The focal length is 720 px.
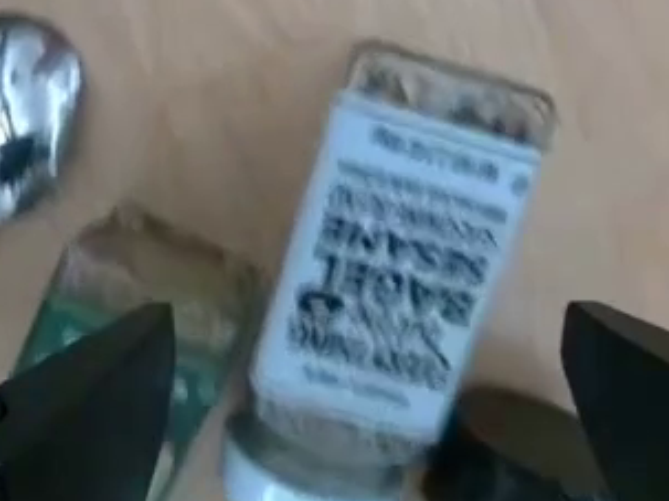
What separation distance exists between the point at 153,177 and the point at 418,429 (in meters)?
0.089

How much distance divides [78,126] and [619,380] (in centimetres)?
13.8

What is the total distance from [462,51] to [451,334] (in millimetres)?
71

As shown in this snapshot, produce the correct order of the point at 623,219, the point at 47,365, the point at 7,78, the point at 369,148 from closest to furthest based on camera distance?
the point at 47,365, the point at 369,148, the point at 7,78, the point at 623,219

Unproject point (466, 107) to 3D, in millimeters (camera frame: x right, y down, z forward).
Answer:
(26, -29, 143)

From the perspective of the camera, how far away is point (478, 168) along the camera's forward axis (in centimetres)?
14.1

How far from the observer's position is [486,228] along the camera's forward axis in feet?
0.473

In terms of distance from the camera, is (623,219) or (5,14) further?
(623,219)

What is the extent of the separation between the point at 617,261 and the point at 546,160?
34 mm

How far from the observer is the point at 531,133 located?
14.3 centimetres

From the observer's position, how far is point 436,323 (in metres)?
0.149

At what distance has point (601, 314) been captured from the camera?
0.102 m

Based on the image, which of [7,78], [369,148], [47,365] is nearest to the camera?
[47,365]

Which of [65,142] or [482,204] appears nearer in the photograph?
[482,204]

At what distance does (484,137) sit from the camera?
0.457 feet

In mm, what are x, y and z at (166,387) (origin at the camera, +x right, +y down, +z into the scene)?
(-24, 19, 102)

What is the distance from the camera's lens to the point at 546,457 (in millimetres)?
169

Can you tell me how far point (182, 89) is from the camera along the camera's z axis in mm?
174

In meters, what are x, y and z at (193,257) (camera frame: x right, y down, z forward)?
(-0.034, 0.001, 0.169)

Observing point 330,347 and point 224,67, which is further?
point 224,67

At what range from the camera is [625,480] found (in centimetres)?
9.3

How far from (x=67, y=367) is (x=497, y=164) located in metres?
0.092

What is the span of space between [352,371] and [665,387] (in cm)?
7.6
